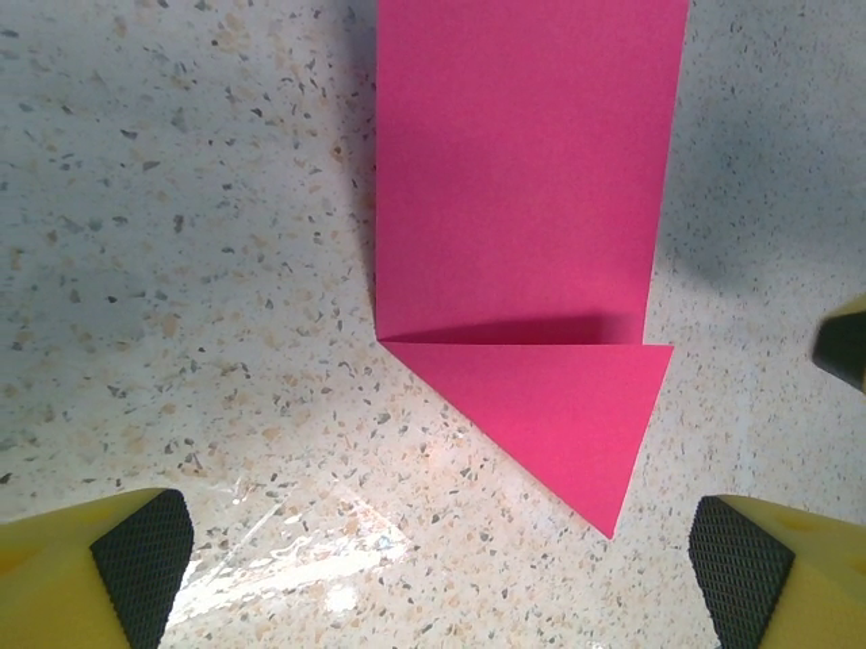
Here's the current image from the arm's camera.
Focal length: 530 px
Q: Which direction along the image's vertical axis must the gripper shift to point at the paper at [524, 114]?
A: up
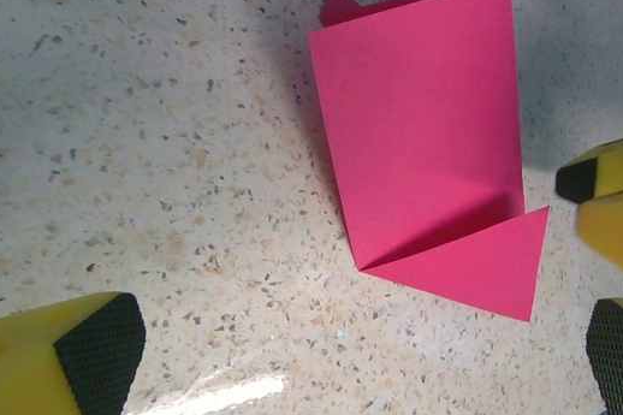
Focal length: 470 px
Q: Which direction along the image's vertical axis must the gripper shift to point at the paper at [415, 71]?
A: up
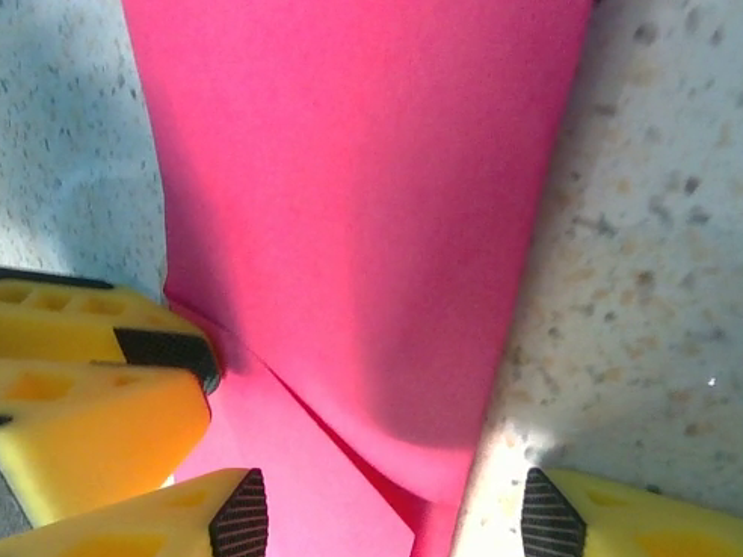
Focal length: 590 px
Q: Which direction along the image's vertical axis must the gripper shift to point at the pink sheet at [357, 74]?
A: up
